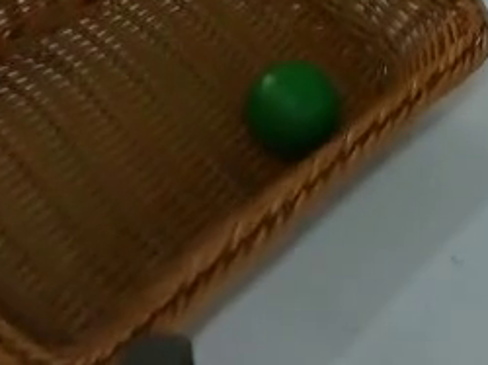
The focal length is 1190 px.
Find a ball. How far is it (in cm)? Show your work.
Position in the image: (293, 104)
Endpoints: (256, 139), (330, 78)
Span in the image = sqrt((330 - 256)**2 + (139 - 78)**2) = 96 px
Physical span ~ 4.5 cm
Depth = focal length * physical span / span in the image = 1190 * 4.5 / 96 = 55.8 cm
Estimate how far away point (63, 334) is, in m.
0.507
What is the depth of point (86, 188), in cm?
55.5
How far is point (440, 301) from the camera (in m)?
0.541
